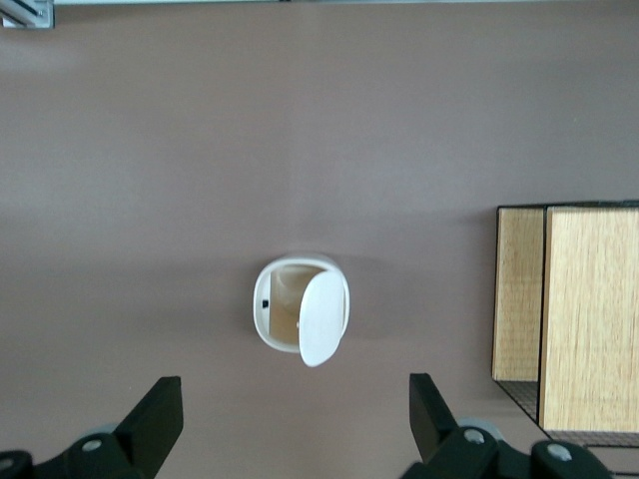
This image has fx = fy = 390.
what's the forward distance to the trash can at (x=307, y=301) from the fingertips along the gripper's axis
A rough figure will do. That'd be 14 in.
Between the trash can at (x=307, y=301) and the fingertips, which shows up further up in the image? In the image, the trash can at (x=307, y=301) appears further up.
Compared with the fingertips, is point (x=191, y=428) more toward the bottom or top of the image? Point (x=191, y=428) is closer to the bottom edge than the fingertips.
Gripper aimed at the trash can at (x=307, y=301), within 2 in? No.
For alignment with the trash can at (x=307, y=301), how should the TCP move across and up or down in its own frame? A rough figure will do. Move the gripper 1 in to the left and 3 in down.
